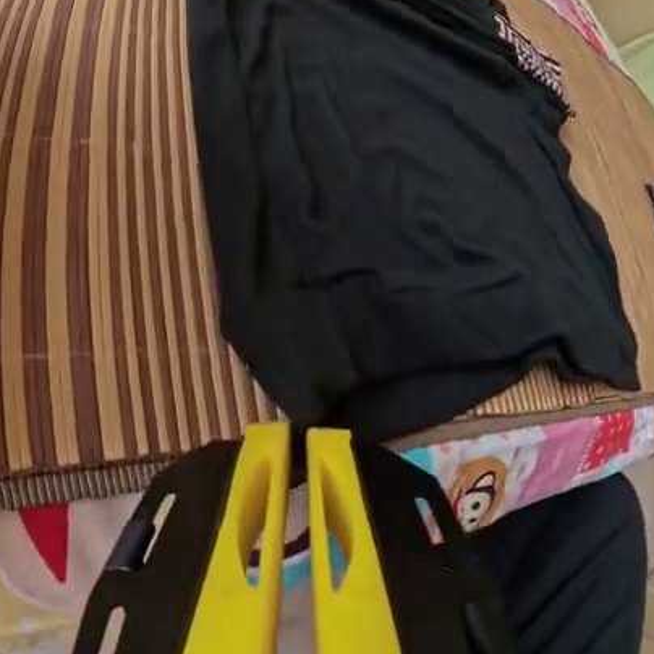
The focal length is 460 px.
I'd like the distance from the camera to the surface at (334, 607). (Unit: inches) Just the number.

2.6

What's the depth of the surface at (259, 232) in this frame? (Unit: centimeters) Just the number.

25.1

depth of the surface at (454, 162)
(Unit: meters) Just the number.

0.366

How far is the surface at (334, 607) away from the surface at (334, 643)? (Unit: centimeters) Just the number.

0.7

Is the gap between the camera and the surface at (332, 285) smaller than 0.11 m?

No

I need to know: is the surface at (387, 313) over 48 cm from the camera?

No

